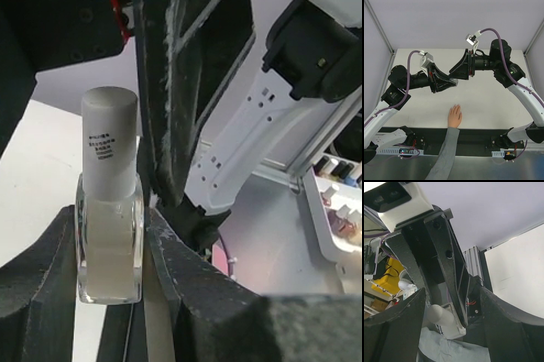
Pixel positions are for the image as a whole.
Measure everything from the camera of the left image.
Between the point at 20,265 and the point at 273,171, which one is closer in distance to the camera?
the point at 20,265

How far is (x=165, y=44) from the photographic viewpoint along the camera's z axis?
103mm

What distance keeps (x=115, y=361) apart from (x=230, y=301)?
0.52 metres

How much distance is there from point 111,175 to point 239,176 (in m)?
0.43

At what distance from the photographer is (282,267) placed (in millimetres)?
768

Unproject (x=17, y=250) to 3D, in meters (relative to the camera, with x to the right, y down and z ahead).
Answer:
(-0.229, 0.098, 0.585)

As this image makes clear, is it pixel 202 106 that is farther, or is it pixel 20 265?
pixel 202 106

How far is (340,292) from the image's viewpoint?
0.78 m

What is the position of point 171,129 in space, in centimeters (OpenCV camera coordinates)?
(-0.2, -1.3, 10.6)

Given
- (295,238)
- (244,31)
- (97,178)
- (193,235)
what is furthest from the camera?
(295,238)

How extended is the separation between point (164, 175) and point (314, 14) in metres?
0.39

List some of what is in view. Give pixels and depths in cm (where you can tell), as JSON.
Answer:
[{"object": "white cap", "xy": [109, 144], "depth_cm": 11.9}, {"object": "small clear bottle", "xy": [110, 254]}]

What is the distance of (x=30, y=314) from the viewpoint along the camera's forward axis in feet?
0.20

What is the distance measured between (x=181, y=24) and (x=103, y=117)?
0.106 feet

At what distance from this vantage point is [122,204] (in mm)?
126

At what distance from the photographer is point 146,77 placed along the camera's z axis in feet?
0.34

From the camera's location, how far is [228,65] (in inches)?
5.81

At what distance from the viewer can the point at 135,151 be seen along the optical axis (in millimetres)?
126
